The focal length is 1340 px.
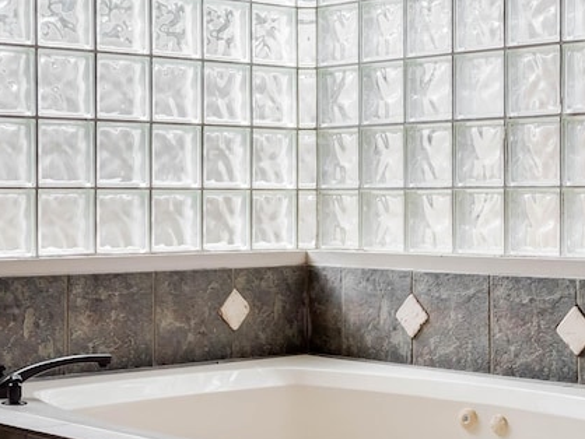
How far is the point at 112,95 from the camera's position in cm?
388

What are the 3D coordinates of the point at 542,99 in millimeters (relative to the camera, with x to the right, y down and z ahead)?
(679, -325, 3631)

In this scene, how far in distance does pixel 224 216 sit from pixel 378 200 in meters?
0.48

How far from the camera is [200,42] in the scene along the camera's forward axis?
13.4 ft

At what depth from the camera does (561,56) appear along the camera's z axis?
358cm

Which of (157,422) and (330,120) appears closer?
(157,422)

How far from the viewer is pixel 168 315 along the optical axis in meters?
3.94

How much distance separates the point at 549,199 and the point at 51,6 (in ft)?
4.88

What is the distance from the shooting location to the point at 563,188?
11.7ft

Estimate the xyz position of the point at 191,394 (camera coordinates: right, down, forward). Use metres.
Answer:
(-0.28, 0.48, 3.70)

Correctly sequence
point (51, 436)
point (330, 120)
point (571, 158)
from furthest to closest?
point (330, 120) → point (571, 158) → point (51, 436)

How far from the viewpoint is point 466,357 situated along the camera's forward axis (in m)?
3.75

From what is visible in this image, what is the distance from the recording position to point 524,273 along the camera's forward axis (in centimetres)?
359

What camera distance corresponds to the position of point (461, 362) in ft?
12.3

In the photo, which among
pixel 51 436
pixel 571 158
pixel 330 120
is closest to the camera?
pixel 51 436

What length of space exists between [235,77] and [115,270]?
0.77m

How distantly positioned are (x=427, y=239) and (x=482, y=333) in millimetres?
371

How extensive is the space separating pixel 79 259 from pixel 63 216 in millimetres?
134

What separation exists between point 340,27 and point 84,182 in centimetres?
101

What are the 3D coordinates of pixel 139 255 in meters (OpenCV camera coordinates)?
(-0.45, 0.10, 3.89)

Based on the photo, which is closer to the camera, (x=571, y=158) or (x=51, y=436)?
(x=51, y=436)

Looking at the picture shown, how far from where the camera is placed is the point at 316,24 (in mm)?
4351

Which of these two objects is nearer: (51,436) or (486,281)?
(51,436)
